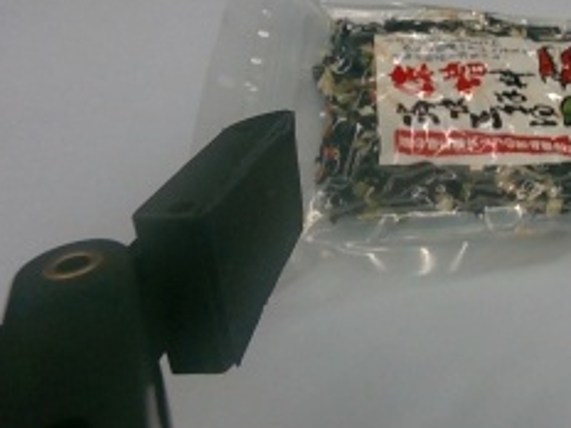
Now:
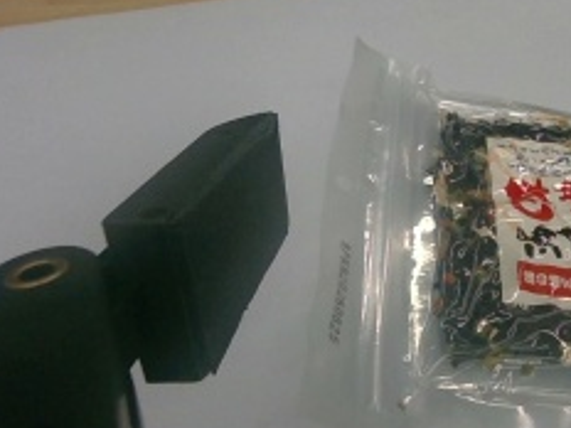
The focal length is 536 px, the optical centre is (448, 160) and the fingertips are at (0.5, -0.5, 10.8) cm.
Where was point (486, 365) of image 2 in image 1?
[363, 218]
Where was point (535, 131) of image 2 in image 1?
[423, 25]
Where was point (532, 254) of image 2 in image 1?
[411, 123]
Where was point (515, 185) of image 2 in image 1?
[400, 71]
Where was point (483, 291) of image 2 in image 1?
[362, 158]
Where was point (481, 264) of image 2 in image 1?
[361, 137]
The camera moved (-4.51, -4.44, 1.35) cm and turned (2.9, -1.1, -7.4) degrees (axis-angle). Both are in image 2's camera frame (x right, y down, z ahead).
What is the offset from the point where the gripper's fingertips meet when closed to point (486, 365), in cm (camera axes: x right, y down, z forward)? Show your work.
Match in image 1: (363, 218)
Lens distortion: small
Corrected for the turn = (363, 218) rotated by (-2.9, 1.1, 7.4) degrees = (364, 234)
Shift in y = 234 - 365 = -131 px
Pixels from centre = 234 - 160 = 74 px
Depth = (focal length * move down - pixels from centre * move ahead) / shift = (536 * (-4.44) - 74 * 1.35) / (-131) = (-2379.84 - 99.9) / (-131) = -2479.74 / (-131) = 18.9 cm
Right of the camera = (x - centre x) * depth / focal length = (486 - 448) * 18.9 / 536 = 1.3 cm
Down from the camera = (y - centre y) * depth / focal length = (365 - 160) * 18.9 / 536 = 7.2 cm
From the fingertips = (right, down, depth) - fingertips = (1.3, 7.2, 18.9) - (0.5, -0.5, 10.8) = (0.8, 7.7, 8.1) cm
Between the fingers? no
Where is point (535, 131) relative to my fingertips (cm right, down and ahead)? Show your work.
Match in image 1: (423, 25)
Lens distortion: small
Corrected for the turn = (423, 25) rotated by (-2.9, 1.1, 7.4) degrees = (449, 52)
Shift in x = 449 - 535 = -86 px
Pixels from centre = 449 - 448 = 1 px
Depth = (focal length * move right - pixels from centre * move ahead) / shift = (536 * (-4.51) - 1 * 1.35) / (-86) = (-2417.36 - 1.35) / (-86) = -2418.71 / (-86) = 28.1 cm
Right of the camera = (x - centre x) * depth / focal length = (535 - 448) * 28.1 / 536 = 4.6 cm
Down from the camera = (y - centre y) * depth / focal length = (131 - 160) * 28.1 / 536 = -1.5 cm
From the fingertips = (right, down, depth) - fingertips = (4.6, -1.5, 28.1) - (0.5, -0.5, 10.8) = (4.1, -1.0, 17.3) cm
Between the fingers? no
